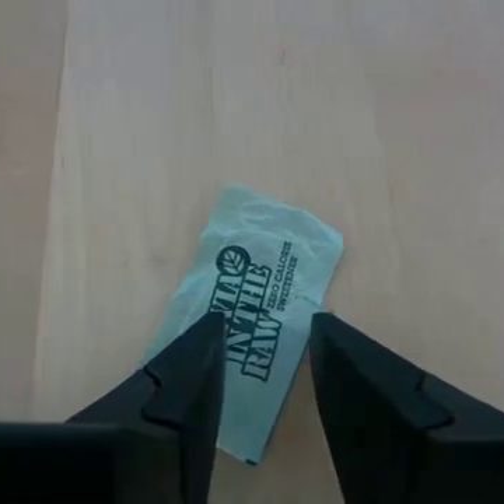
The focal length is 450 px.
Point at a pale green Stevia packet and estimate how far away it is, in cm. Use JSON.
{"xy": [269, 251], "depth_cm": 10.6}
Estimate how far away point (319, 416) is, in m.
0.097
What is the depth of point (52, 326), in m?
0.104
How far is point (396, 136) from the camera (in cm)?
11.2
